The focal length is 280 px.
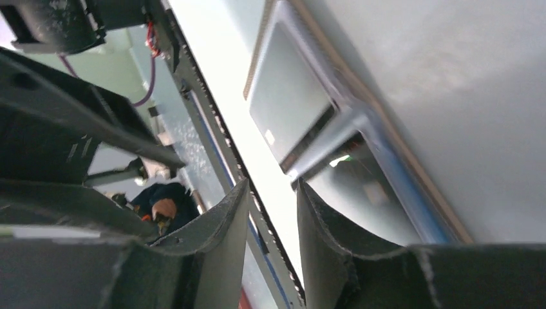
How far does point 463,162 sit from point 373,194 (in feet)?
0.158

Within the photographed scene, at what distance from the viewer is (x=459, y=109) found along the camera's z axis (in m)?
0.088

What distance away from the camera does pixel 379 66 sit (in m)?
0.107

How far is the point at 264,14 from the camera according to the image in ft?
0.524

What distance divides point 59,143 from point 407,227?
0.202m

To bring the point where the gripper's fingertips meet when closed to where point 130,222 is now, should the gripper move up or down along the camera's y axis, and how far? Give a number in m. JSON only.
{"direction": "down", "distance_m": 0.021}

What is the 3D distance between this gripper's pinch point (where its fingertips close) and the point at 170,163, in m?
0.057

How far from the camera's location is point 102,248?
0.033m

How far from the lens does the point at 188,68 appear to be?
0.340m

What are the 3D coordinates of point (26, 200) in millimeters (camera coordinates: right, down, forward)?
(-122, 22, 135)

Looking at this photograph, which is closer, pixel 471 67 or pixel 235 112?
pixel 471 67

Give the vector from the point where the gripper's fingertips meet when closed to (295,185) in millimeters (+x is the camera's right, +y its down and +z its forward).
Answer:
(17, 6, 56)

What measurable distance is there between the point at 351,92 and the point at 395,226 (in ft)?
0.218

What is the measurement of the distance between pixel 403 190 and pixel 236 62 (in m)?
0.161

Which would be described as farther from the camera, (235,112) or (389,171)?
(235,112)

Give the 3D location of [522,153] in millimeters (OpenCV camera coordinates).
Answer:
(70, 0, 78)

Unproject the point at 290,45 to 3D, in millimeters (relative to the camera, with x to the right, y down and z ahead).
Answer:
(8, -59, 149)

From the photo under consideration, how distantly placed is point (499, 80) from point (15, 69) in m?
0.188

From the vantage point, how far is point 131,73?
835mm

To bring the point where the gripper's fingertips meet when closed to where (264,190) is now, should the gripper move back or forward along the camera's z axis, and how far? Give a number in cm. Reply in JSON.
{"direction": "forward", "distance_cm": 12.9}

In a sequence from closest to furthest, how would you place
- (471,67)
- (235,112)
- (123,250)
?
1. (123,250)
2. (471,67)
3. (235,112)

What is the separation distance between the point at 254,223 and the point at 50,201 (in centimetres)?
23.7

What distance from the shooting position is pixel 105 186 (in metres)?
1.037

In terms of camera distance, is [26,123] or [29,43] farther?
[29,43]

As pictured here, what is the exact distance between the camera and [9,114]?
0.146 m

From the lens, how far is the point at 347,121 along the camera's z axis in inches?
5.09

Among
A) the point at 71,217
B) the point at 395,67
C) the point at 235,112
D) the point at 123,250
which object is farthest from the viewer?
the point at 235,112
